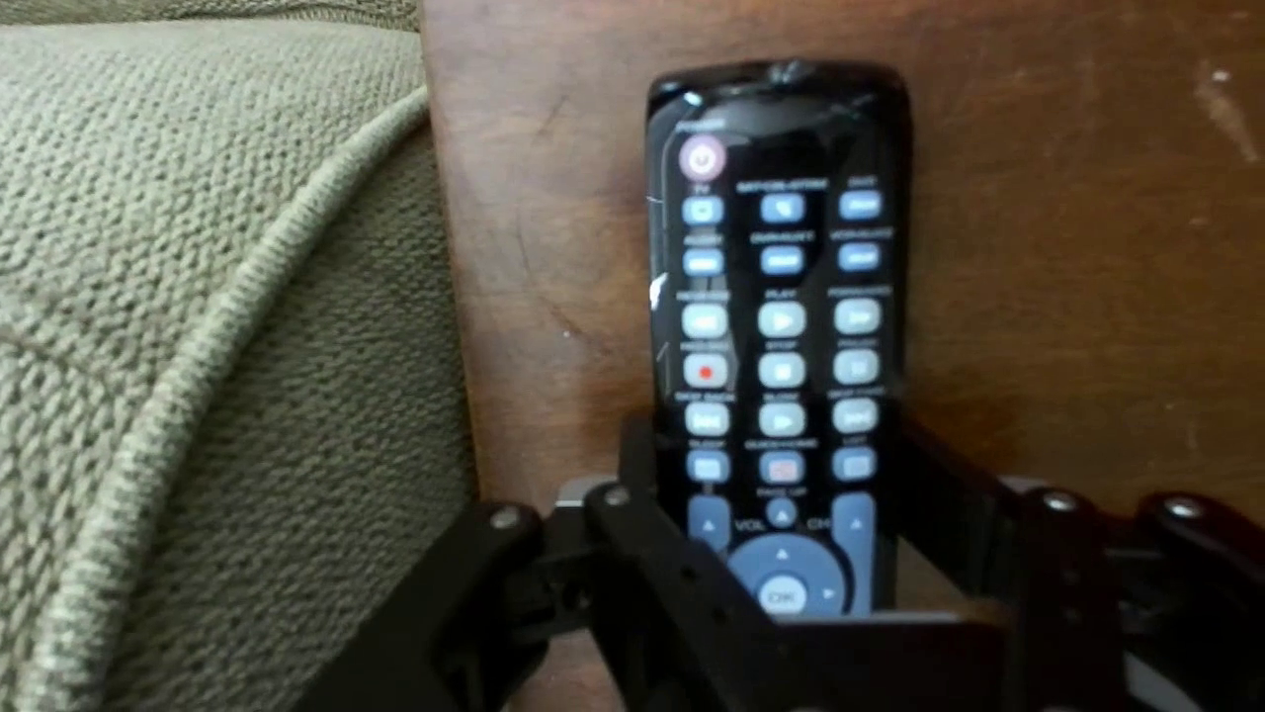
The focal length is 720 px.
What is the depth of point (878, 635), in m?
0.094
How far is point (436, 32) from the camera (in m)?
0.162
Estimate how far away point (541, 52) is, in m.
0.159
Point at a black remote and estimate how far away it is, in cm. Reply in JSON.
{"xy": [779, 136], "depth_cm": 13.4}
